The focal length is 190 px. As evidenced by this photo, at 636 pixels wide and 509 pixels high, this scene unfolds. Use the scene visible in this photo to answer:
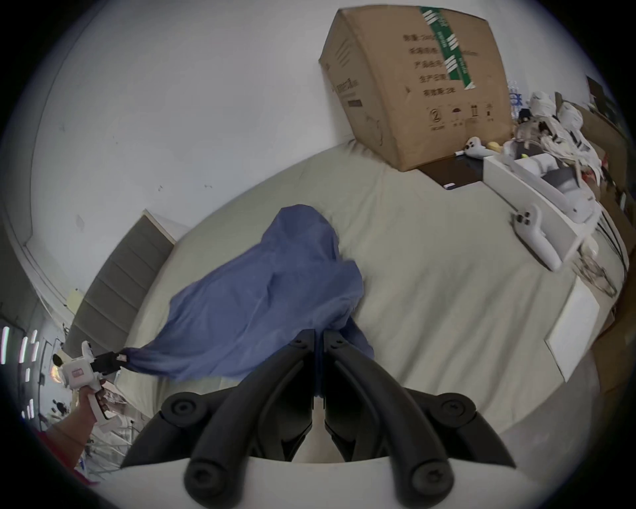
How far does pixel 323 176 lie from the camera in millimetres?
669

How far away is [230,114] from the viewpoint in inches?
29.74

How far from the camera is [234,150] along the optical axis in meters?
0.90

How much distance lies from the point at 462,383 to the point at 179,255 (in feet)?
4.07

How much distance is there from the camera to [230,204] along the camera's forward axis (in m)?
1.02

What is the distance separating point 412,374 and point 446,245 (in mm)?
211

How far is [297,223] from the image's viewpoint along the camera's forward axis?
45.0 cm

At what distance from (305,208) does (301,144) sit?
66.1cm

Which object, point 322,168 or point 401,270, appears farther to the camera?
point 322,168

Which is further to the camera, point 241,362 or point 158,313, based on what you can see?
point 158,313

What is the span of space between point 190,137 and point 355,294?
120.2cm

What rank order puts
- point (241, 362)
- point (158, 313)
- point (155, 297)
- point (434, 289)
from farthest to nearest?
point (155, 297) → point (158, 313) → point (241, 362) → point (434, 289)

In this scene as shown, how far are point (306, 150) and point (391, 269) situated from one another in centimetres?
92.2

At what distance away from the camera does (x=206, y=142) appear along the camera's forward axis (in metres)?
0.83

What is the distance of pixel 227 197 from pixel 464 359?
4.276ft

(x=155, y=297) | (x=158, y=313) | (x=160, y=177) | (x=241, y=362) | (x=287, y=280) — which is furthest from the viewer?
(x=160, y=177)

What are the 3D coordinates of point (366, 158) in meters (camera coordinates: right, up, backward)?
(0.183, 0.360, -0.632)

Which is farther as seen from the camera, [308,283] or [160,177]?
[160,177]

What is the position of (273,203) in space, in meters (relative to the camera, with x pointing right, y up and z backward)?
(-0.168, 0.194, -0.684)

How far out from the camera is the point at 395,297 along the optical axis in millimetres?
257

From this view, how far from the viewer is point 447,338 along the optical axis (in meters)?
0.18

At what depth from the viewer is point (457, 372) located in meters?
0.15

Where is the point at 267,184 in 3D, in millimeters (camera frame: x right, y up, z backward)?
(-272, 380, -940)
